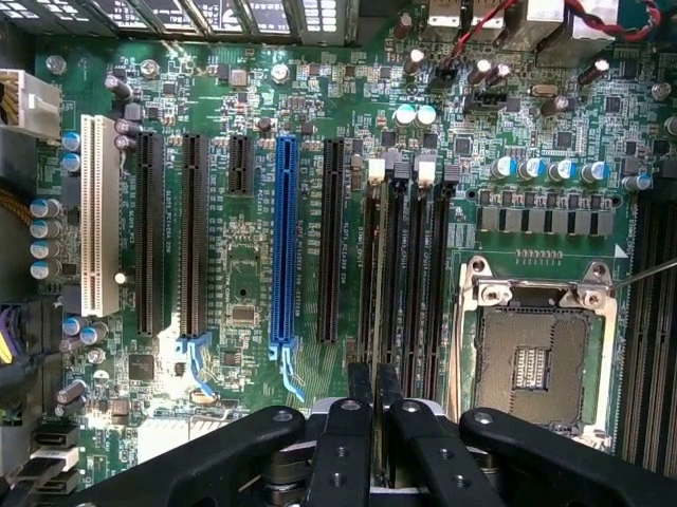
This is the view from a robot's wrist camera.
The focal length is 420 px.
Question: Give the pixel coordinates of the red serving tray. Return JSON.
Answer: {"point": null}

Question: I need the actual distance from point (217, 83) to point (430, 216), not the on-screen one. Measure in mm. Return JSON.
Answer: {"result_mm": 111}

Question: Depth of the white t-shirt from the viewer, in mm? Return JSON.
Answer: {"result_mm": null}

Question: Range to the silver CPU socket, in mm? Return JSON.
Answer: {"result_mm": 192}

